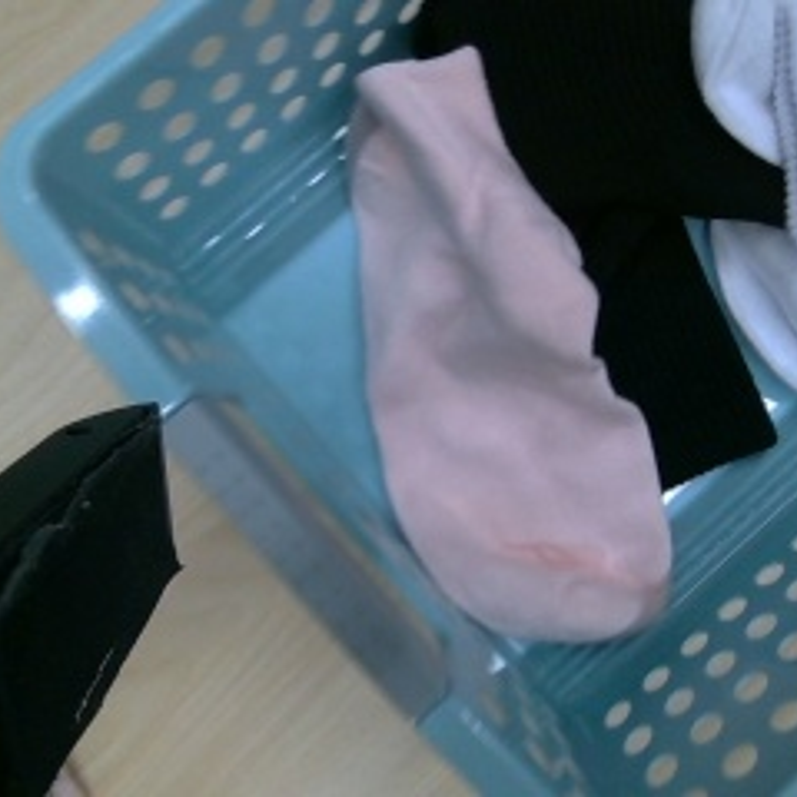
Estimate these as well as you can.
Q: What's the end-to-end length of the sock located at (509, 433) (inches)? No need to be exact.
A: About 6in
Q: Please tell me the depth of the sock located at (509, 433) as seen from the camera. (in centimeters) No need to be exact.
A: About 22cm
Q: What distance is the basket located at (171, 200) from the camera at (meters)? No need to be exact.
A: About 0.20m
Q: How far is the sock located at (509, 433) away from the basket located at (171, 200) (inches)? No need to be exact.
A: About 5in
